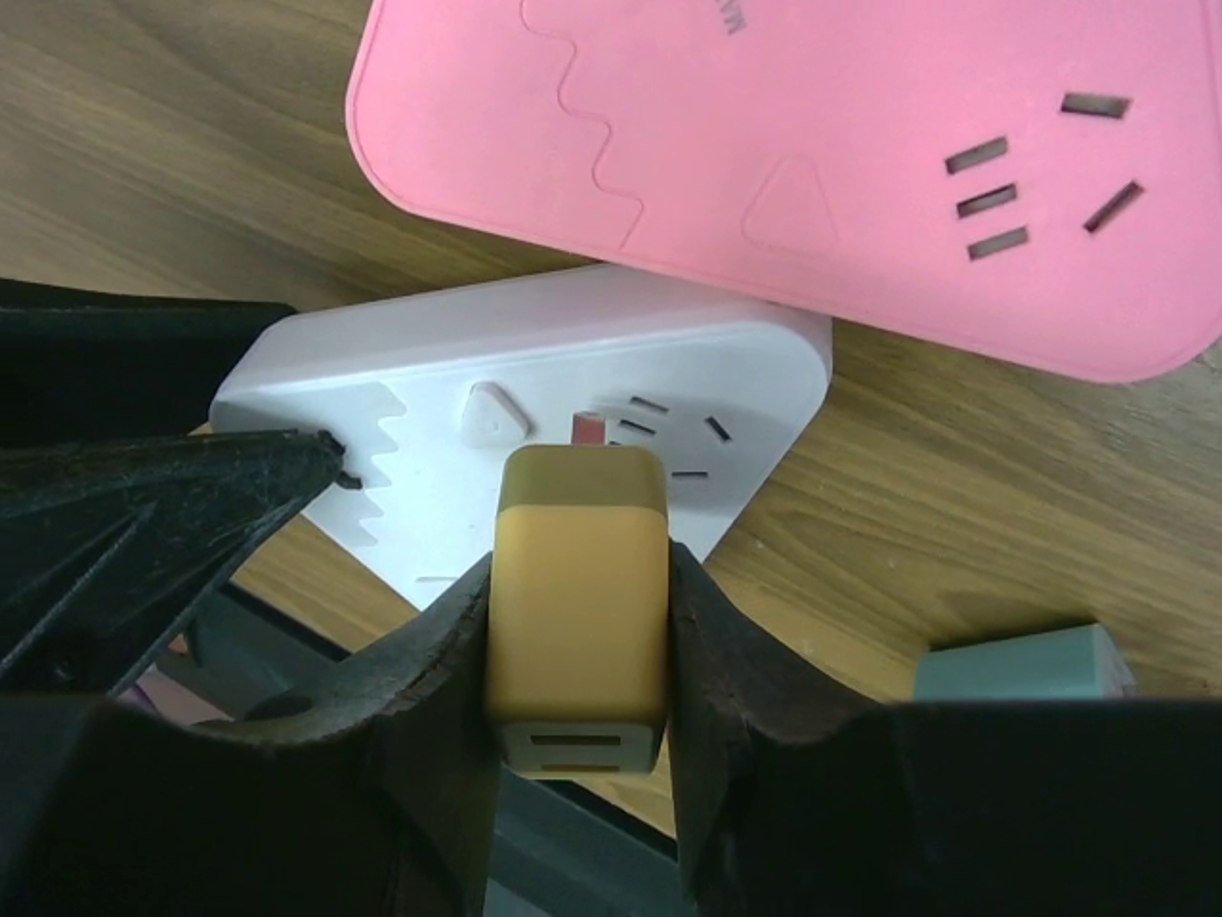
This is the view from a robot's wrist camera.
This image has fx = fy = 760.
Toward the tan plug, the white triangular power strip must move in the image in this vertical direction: down.
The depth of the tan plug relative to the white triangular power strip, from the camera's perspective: closer.
